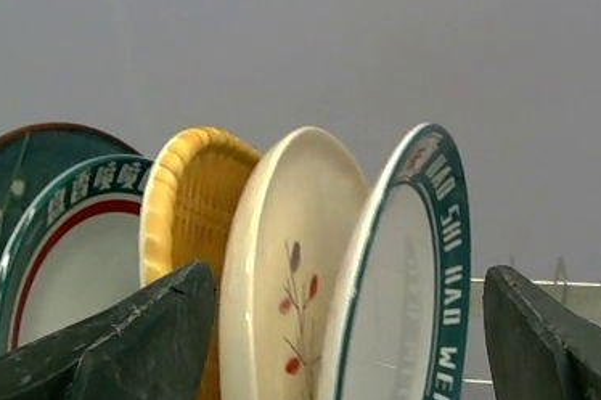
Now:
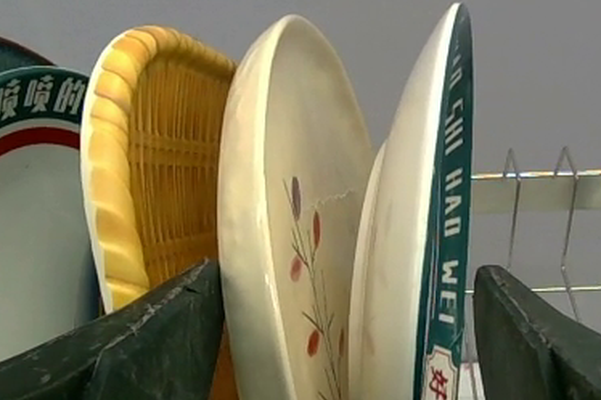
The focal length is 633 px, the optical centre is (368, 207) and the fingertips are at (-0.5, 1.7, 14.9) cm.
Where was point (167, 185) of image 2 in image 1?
[206, 242]
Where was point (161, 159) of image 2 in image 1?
[204, 222]
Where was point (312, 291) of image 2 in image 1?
[299, 329]
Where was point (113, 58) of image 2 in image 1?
[176, 144]
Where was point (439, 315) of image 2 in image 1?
[434, 394]
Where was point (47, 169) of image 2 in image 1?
[126, 232]
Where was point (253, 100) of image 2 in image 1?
[263, 176]
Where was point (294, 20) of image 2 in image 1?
[313, 130]
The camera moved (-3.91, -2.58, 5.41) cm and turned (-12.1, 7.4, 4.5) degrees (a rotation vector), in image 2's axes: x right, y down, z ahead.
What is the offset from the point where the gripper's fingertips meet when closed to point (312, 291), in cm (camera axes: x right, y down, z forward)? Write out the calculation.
Same point in image 1: (299, 329)
Lens distortion: small
Without the rotation = (299, 329) rotated by (12.1, -7.4, -4.5) degrees = (221, 203)
Disparity in x = 221 - 312 = -91 px
Pixels from centre = 221 - 368 = -147 px
Depth = (focal length * move right - pixels from centre * move ahead) / disparity = (633 * (-3.91) - (-147) * 5.41) / (-91) = (-2475.03 - (-795.27)) / (-91) = -1679.76 / (-91) = 18.5 cm
Right of the camera = (x - centre x) * depth / focal length = (312 - 368) * 18.5 / 633 = -1.6 cm
Down from the camera = (y - centre y) * depth / focal length = (291 - 207) * 18.5 / 633 = 2.5 cm
From the fingertips = (right, down, depth) - fingertips = (-1.6, 2.5, 18.5) - (-0.5, 1.7, 14.9) = (-1.1, 0.8, 3.6) cm
Would the fingertips close on that exact spot? no
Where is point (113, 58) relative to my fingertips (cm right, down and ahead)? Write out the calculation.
Same point in image 1: (176, 144)
Lens distortion: small
Without the rotation = (176, 144) rotated by (12.1, -7.4, -4.5) degrees = (61, 17)
Disparity in x = 61 - 113 = -52 px
Pixels from centre = 61 - 368 = -307 px
Depth = (focal length * move right - pixels from centre * move ahead) / disparity = (633 * (-3.91) - (-307) * 5.41) / (-52) = (-2475.03 - (-1660.87)) / (-52) = -814.16 / (-52) = 15.7 cm
Right of the camera = (x - centre x) * depth / focal length = (113 - 368) * 15.7 / 633 = -6.3 cm
Down from the camera = (y - centre y) * depth / focal length = (58 - 207) * 15.7 / 633 = -3.7 cm
From the fingertips = (right, down, depth) - fingertips = (-6.3, -3.7, 15.7) - (-0.5, 1.7, 14.9) = (-5.8, -5.4, 0.8) cm
Would the fingertips close on that exact spot? no
